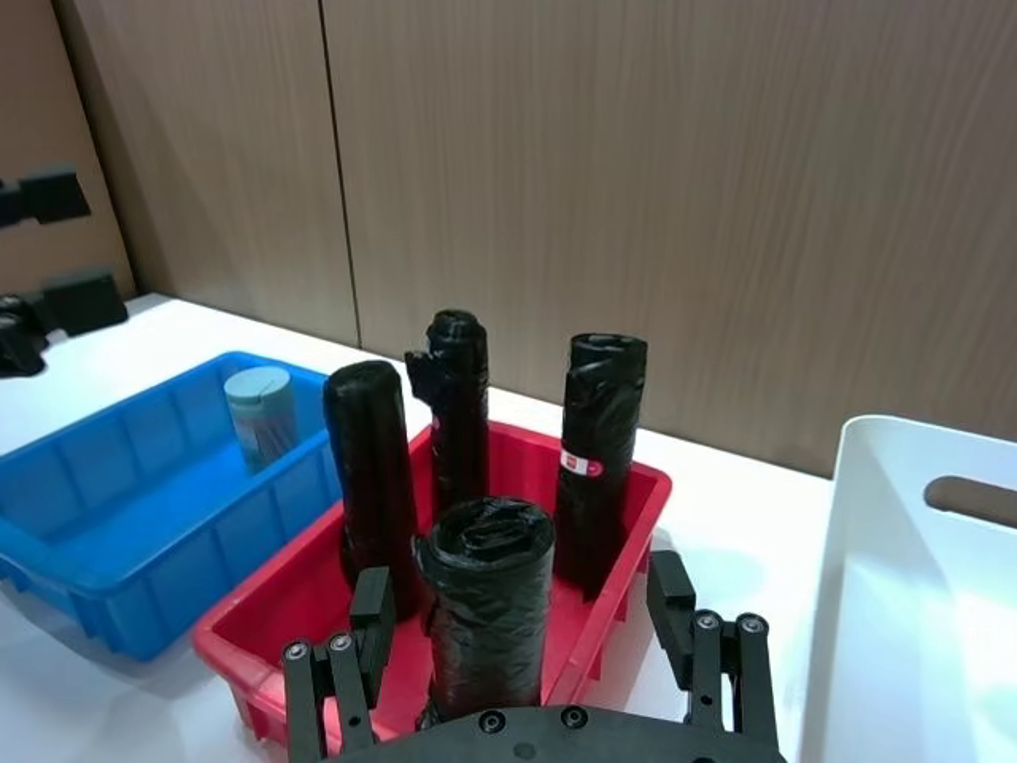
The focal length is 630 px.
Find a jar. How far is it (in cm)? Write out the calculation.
Pixel: (262, 410)
Edge pixels: (234, 425), (294, 410)
Size in the image = √((294 − 234)² + (425 − 410)²) = 62 px
Physical size ≈ 4.6 cm
Depth = focal length × physical size / size in the image = 630 × 4.6 / 62 = 46.7 cm
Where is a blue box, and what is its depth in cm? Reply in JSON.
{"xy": [100, 495], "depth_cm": 47.0}
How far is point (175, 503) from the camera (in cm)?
48.5
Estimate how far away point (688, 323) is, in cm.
52.7
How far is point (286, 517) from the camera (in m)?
0.430
